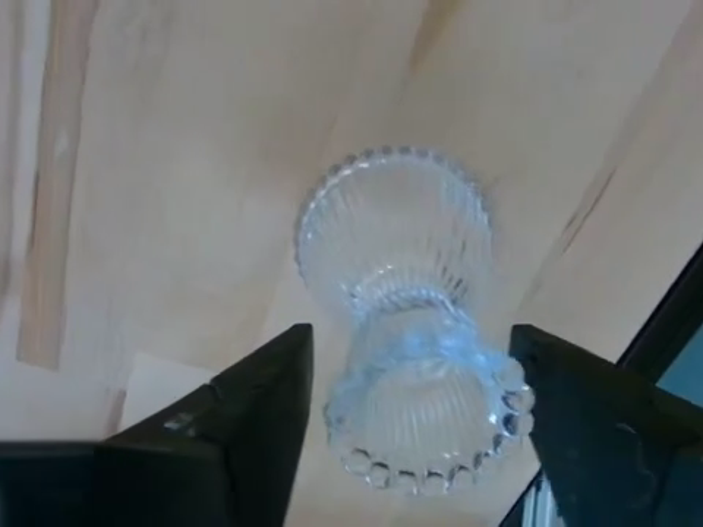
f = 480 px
Depth-wise, which is further back, the point at 220,51 or the point at 579,212?

the point at 579,212

Guess how far the point at 445,41 is from the lens. I need it in m.

about 0.155 metres

Tell me how far into the scene the point at 176,141 sits, measured from the camera. I need it in m.

about 0.161 metres

